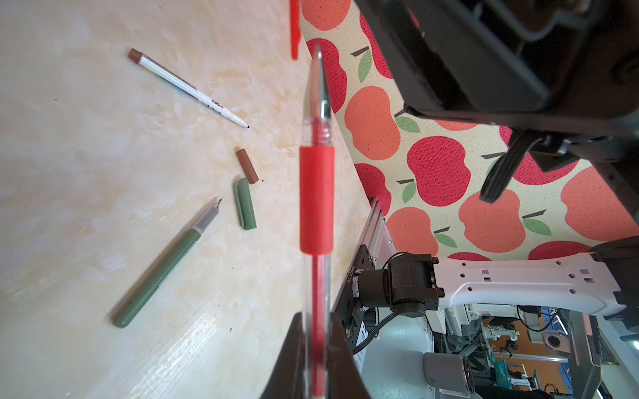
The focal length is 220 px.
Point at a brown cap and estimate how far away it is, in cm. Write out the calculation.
Location: (251, 176)
Edges: (239, 150), (254, 182)
Apparent size = sqrt((254 - 239)**2 + (182 - 150)**2) = 35 px
Physical size ~ 4.2 cm
Depth = focal length * physical size / apparent size = 220 * 4.2 / 35 = 26.4 cm
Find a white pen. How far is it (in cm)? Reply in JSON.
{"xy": [136, 56], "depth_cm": 20.2}
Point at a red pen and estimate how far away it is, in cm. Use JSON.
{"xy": [316, 148], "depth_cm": 6.2}
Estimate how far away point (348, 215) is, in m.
0.504
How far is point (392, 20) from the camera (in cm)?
7.2
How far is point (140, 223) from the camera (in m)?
0.181
